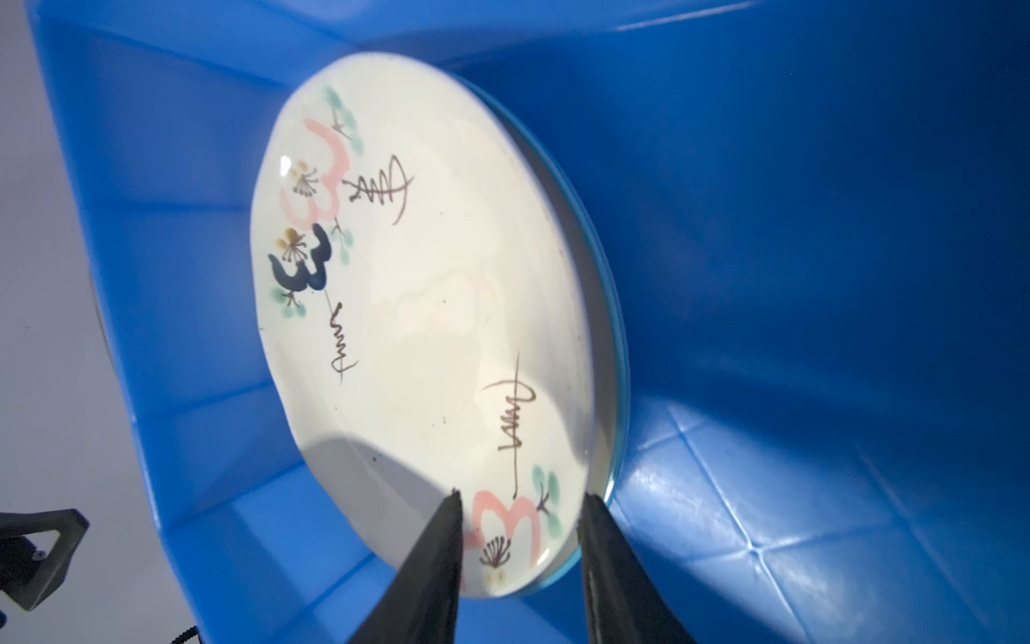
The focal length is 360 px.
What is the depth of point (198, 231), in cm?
17.7
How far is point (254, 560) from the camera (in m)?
0.181
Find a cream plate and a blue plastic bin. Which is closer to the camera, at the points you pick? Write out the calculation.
Cream plate: pixel (420, 291), depth ≈ 14.6 cm
Blue plastic bin: pixel (792, 148), depth ≈ 8.5 cm
Compare the depths: 8.5 < 14.6
Closer: blue plastic bin
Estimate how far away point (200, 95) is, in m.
0.165
